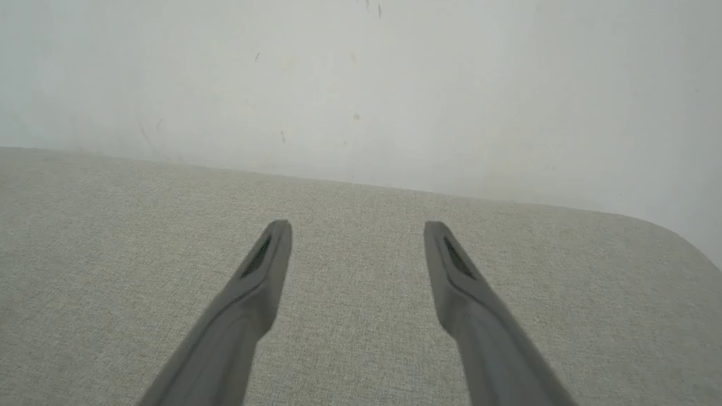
Q: The surface at x=361, y=322 is how far from the surface at x=72, y=12?
A: Approx. 656 mm.
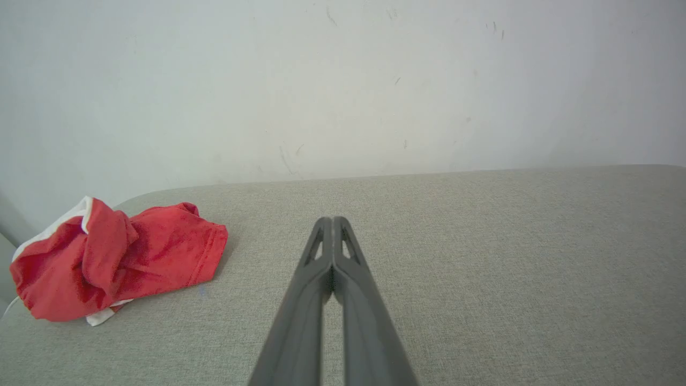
Q: The surface at x=263, y=226 is how far from the surface at x=435, y=320?
A: Approx. 225 mm.
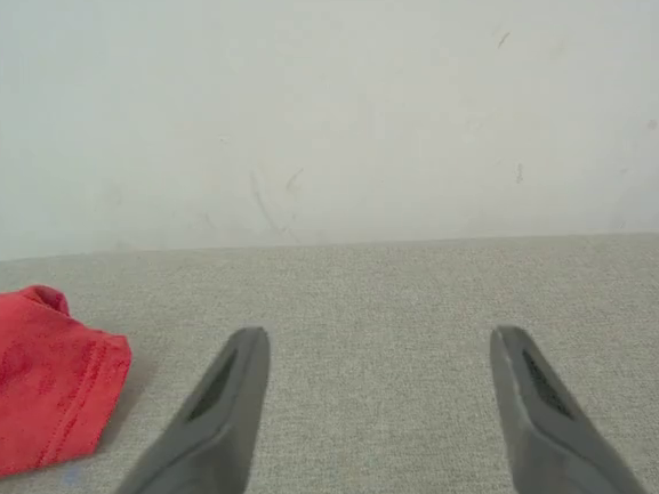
Q: The surface at x=274, y=132 is how far from the surface at x=295, y=23?
A: Approx. 102 mm.
